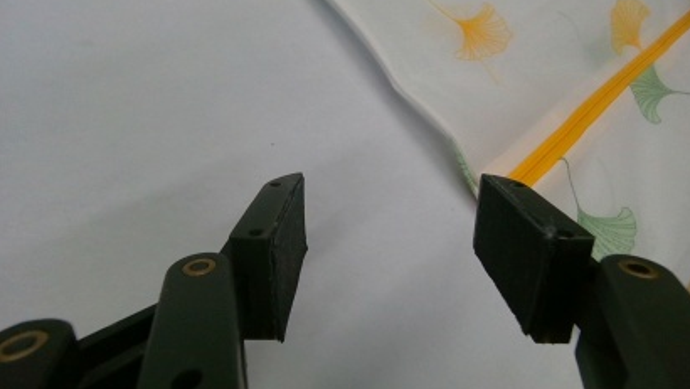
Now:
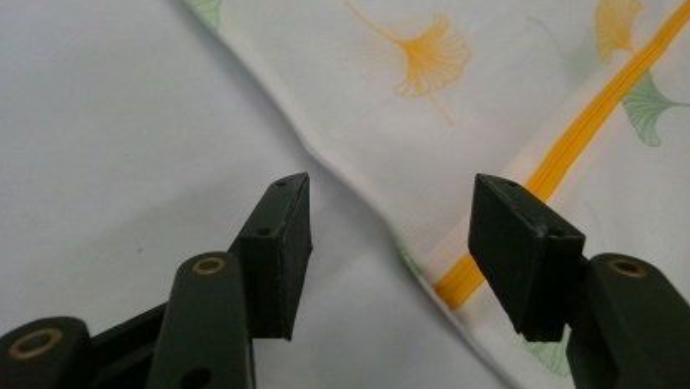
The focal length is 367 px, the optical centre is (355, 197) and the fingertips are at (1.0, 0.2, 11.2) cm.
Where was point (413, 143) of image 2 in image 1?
[469, 93]
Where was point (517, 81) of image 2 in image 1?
[548, 60]
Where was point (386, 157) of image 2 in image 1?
[449, 100]
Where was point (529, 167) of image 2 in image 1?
[556, 122]
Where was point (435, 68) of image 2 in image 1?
[484, 42]
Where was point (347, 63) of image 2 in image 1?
[419, 29]
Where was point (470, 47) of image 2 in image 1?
[511, 30]
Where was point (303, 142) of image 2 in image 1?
[390, 80]
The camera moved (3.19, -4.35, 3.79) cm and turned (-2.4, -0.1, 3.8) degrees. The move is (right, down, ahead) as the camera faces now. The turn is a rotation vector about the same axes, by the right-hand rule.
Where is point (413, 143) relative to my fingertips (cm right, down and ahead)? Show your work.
In image 1: (469, 93)
Lens distortion: small
With the camera's turn undone = (469, 93) rotated by (2.4, 0.1, -3.8) degrees = (463, 69)
Parallax in y = 69 - 143 = -74 px
Pixels from centre = 69 - 197 = -128 px
Depth = (focal length * move down - pixels from centre * move ahead) / parallax = (367 * (-4.35) - (-128) * 3.79) / (-74) = (-1596.45 - (-485.12)) / (-74) = -1111.33 / (-74) = 15.0 cm
Right of the camera = (x - centre x) * depth / focal length = (413 - 355) * 15.0 / 367 = 2.4 cm
Down from the camera = (y - centre y) * depth / focal length = (143 - 197) * 15.0 / 367 = -2.2 cm
Offset = (right, down, depth) - fingertips = (2.4, -2.2, 15.0) - (1.0, 0.2, 11.2) = (1.4, -2.4, 3.8) cm
Between the fingers? no
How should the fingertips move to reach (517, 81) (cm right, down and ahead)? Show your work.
In image 1: (548, 60)
Lens distortion: small
With the camera's turn undone = (548, 60) rotated by (2.4, 0.1, -3.8) degrees = (542, 29)
Parallax in y = 29 - 81 = -52 px
Pixels from centre = 29 - 197 = -168 px
Depth = (focal length * move down - pixels from centre * move ahead) / parallax = (367 * (-4.35) - (-168) * 3.79) / (-52) = (-1596.45 - (-636.72)) / (-52) = -959.73 / (-52) = 18.5 cm
Right of the camera = (x - centre x) * depth / focal length = (517 - 355) * 18.5 / 367 = 8.2 cm
Down from the camera = (y - centre y) * depth / focal length = (81 - 197) * 18.5 / 367 = -5.8 cm
Offset = (right, down, depth) - fingertips = (8.2, -5.8, 18.5) - (1.0, 0.2, 11.2) = (7.2, -6.0, 7.3) cm
Between the fingers? no
